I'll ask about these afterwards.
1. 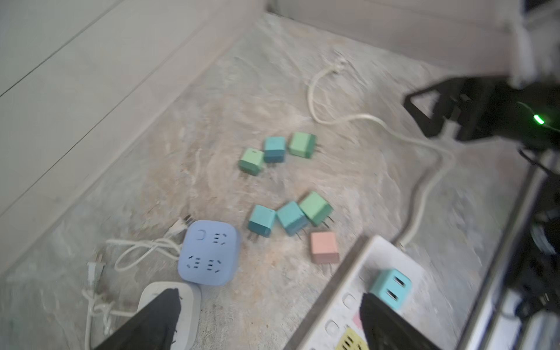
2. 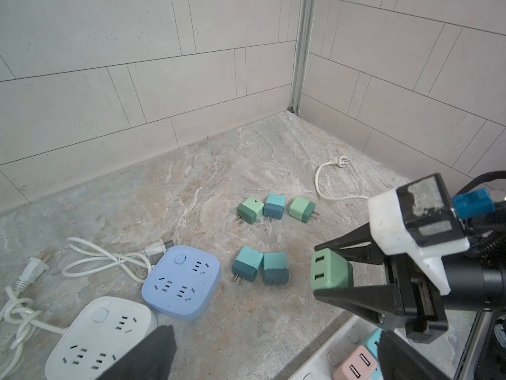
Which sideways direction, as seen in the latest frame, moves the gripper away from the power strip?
right
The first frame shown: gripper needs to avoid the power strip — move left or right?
left
